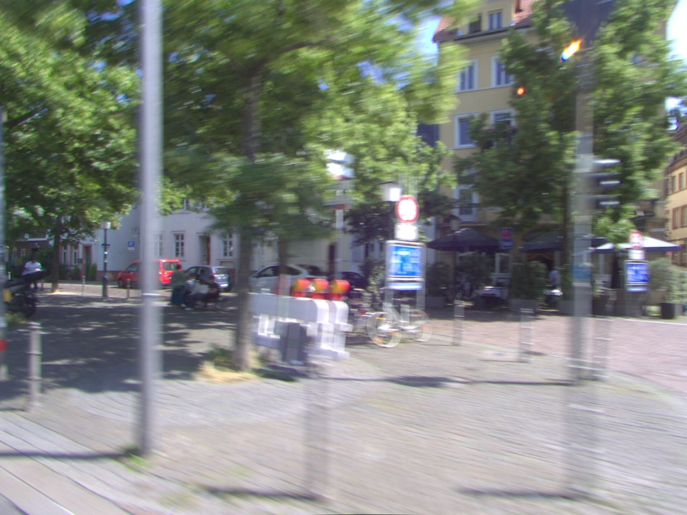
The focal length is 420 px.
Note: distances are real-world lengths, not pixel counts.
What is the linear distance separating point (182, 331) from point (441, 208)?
1031 centimetres

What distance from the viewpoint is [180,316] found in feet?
40.5

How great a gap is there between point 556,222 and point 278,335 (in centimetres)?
1641

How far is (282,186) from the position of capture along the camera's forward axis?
5320 millimetres

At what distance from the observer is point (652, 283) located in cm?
1429

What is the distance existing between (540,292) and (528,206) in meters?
3.07

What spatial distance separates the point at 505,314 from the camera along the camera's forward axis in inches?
575

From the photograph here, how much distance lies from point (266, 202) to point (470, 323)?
762 cm

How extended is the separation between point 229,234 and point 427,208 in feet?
39.4

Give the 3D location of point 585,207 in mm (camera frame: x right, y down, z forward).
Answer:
(3173, -631, 5394)

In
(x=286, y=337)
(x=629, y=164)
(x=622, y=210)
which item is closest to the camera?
(x=286, y=337)

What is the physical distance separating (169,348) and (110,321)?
4.27 m

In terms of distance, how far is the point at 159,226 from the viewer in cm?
346

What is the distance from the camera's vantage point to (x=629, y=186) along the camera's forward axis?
11.9 metres

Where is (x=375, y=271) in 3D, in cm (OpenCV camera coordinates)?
(149, 59, 1908)

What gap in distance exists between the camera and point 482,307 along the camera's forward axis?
636 inches

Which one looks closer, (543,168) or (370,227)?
(543,168)

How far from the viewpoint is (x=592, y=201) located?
538 cm

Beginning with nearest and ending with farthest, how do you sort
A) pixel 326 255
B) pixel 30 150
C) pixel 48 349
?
pixel 48 349 < pixel 30 150 < pixel 326 255

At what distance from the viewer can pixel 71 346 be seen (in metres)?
7.85

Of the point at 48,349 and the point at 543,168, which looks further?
the point at 543,168

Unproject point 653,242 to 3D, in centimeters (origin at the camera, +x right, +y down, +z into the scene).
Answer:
(1327, -64, 1748)

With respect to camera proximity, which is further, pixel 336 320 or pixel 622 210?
pixel 622 210
